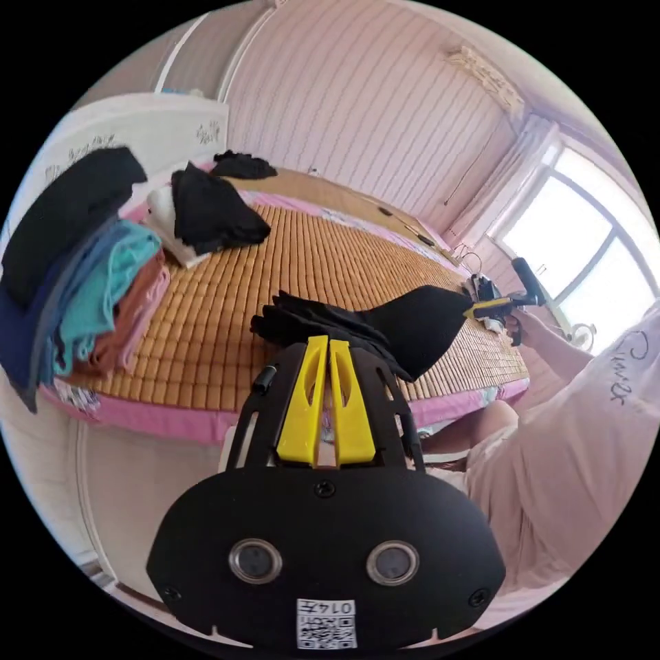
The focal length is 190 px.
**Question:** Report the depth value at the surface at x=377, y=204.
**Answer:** ~1406 mm.

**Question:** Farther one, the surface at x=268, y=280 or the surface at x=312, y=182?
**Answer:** The surface at x=312, y=182.

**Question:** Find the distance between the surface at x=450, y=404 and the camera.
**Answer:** ~454 mm.

